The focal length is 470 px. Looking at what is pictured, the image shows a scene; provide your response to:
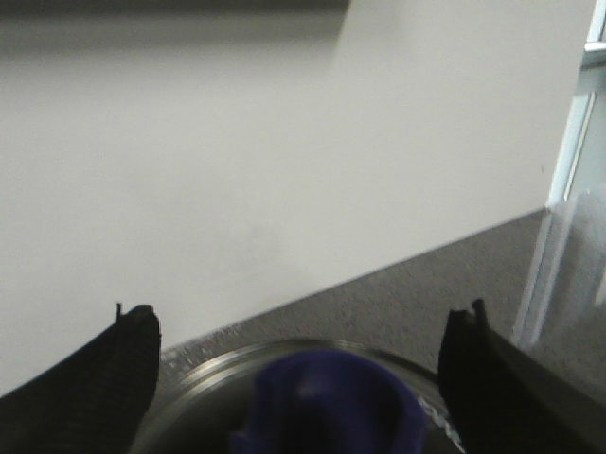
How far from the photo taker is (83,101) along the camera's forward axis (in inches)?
12.48

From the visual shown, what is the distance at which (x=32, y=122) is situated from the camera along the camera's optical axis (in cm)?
30.5

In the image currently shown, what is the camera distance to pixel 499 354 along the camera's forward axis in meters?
0.090

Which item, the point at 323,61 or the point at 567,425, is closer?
the point at 567,425

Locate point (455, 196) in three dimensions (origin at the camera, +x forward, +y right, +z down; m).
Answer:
(0.591, 0.192, -0.015)

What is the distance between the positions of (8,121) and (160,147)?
9.8cm

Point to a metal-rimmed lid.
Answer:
[213, 374]

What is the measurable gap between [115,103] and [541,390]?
32.0 cm

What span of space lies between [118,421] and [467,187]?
571 mm

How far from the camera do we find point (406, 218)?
0.556m

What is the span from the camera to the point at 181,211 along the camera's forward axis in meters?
0.387

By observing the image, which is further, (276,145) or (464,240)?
(464,240)

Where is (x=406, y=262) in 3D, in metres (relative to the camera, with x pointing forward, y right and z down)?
(0.572, 0.126, 0.067)

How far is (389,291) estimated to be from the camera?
1.692 feet

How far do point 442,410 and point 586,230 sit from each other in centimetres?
46.8

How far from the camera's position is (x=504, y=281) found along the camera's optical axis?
0.544 meters

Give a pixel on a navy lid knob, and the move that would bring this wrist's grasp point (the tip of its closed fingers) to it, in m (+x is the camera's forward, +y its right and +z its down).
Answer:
[327,403], offset (0.044, 0.008, 0.034)

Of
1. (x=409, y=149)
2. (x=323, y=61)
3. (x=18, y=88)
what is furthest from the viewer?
(x=409, y=149)

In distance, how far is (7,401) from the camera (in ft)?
0.232
